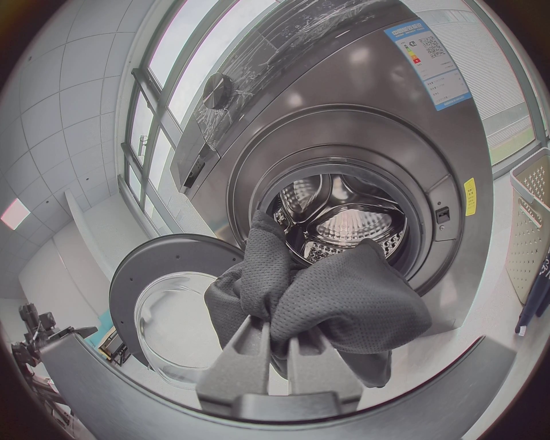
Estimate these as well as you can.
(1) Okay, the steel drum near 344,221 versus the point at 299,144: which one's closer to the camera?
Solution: The point at 299,144.
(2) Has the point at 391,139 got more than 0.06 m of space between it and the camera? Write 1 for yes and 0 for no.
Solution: 1
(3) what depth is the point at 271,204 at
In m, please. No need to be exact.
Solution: It's roughly 0.29 m from the lens.
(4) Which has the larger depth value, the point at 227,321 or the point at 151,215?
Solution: The point at 151,215 is deeper.
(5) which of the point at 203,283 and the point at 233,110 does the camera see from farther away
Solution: The point at 203,283 lies farther out.
